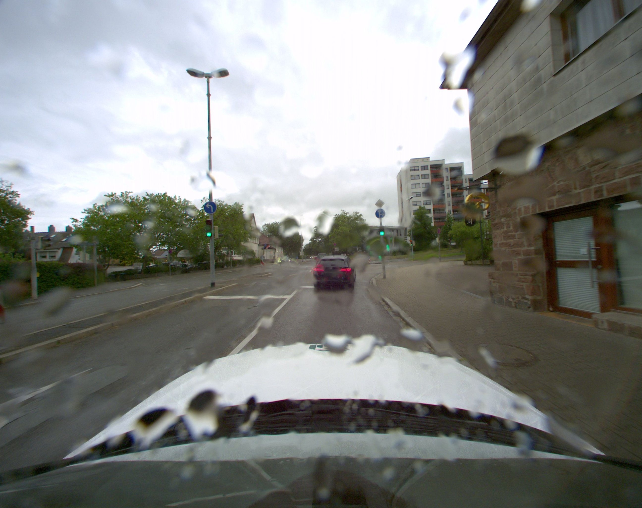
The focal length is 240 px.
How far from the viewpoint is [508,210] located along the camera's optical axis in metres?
5.66

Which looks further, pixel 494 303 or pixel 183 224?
pixel 183 224

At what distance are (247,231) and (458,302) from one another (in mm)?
34890

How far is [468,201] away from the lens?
235 inches

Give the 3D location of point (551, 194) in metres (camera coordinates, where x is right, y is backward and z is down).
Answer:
(4.37, -4.64, -1.11)

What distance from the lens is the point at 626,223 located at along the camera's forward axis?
3.77 m

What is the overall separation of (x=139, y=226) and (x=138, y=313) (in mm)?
35692

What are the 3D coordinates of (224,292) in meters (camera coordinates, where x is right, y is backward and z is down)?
(-4.28, -10.16, 1.64)

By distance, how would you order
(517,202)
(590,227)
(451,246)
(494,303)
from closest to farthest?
(590,227), (517,202), (494,303), (451,246)

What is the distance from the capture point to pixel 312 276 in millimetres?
10018

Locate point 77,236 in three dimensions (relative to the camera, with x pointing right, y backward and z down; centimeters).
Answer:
(-3312, -3214, -218)

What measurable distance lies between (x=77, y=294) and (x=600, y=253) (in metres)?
9.18

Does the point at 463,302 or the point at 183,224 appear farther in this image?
the point at 183,224

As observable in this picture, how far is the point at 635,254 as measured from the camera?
3.70 metres

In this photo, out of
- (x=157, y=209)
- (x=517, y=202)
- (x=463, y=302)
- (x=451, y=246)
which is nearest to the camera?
(x=517, y=202)

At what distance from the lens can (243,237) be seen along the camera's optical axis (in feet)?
124

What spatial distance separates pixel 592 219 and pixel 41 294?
9532 millimetres

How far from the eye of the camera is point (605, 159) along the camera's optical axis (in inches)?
147

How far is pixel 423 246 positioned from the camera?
199ft

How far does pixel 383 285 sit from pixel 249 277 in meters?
9.91

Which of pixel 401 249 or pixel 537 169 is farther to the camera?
pixel 401 249

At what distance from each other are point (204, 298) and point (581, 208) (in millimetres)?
10251

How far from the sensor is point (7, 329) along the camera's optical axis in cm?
382
